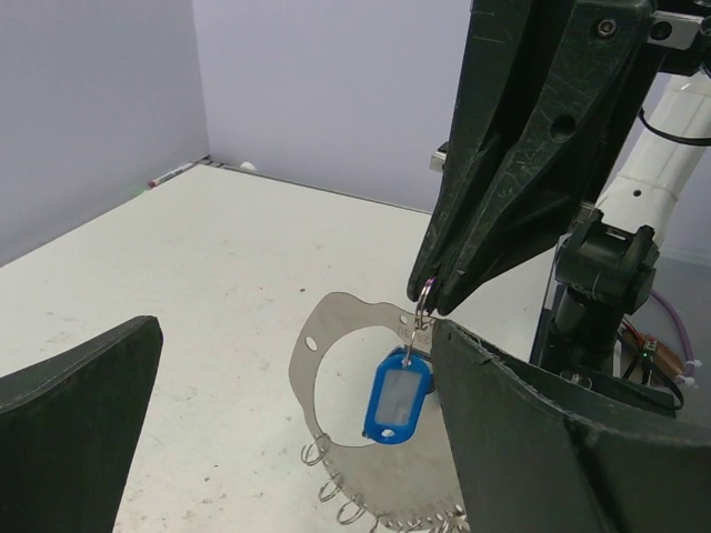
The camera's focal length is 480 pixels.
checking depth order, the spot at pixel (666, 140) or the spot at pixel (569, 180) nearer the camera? The spot at pixel (569, 180) sits closer.
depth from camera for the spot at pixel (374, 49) It's roughly 32.0 inches from the lens.
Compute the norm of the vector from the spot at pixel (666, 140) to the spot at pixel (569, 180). 13.4 inches or so.
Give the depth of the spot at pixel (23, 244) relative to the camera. I'd say 28.5 inches.
